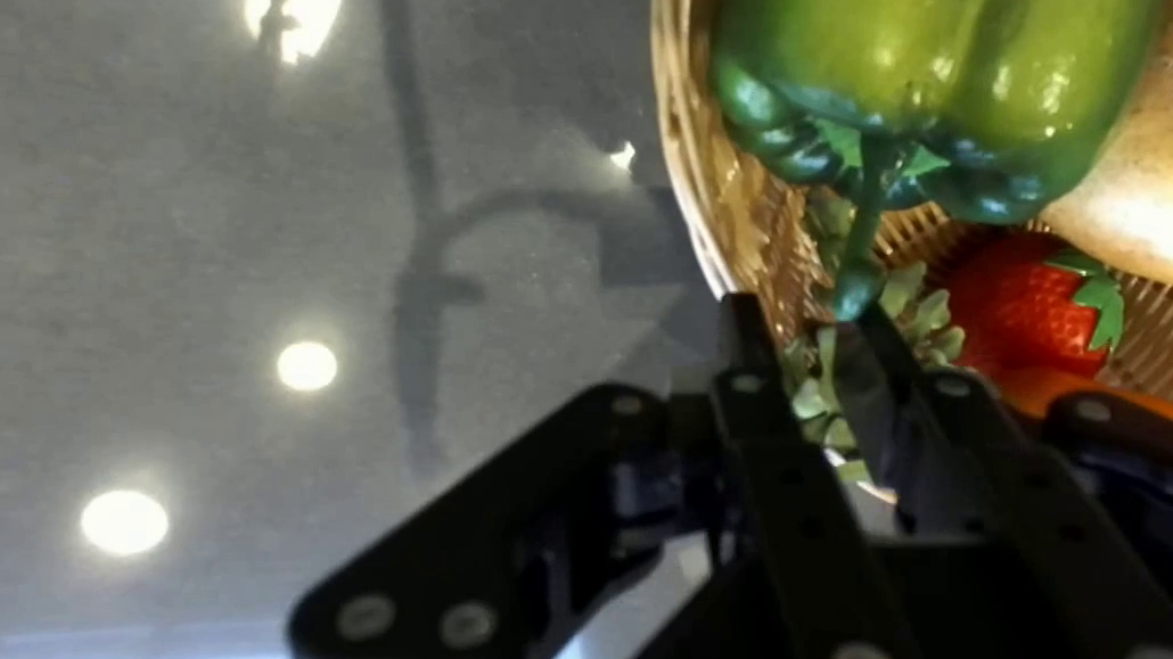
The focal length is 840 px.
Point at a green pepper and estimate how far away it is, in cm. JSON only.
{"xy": [941, 27], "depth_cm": 14.0}
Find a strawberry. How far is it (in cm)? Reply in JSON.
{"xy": [1020, 305], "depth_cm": 22.5}
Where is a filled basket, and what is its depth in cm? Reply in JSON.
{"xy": [673, 85], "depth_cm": 16.2}
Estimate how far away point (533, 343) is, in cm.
25.1
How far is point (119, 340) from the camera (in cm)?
22.4
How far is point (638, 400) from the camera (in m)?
0.121
